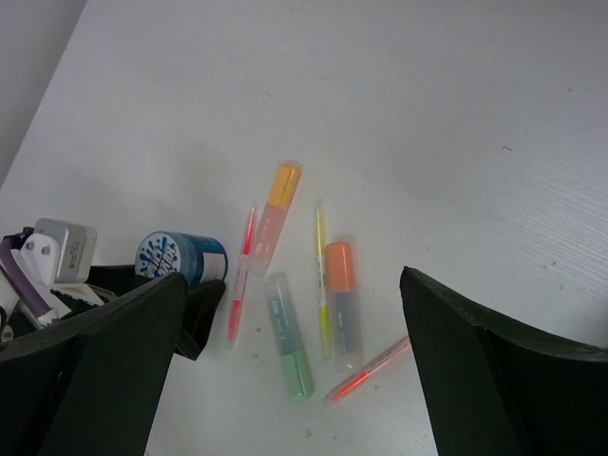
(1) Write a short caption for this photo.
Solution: Colourful pens scattered on a pale surface
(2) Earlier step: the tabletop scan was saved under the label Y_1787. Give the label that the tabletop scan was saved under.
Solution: Y_1787
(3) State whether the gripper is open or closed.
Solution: Open
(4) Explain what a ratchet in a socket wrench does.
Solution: It lets the handle swing back without turning the fastener, so it drives in only one direction at a time.
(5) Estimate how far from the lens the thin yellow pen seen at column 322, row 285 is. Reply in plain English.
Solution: The thin yellow pen seen at column 322, row 285 sits about 358 mm away.
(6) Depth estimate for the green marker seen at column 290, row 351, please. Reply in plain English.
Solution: I'd say 356 mm.
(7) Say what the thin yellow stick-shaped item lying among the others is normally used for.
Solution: It looks like a pen, which is normally used for writing or drawing.
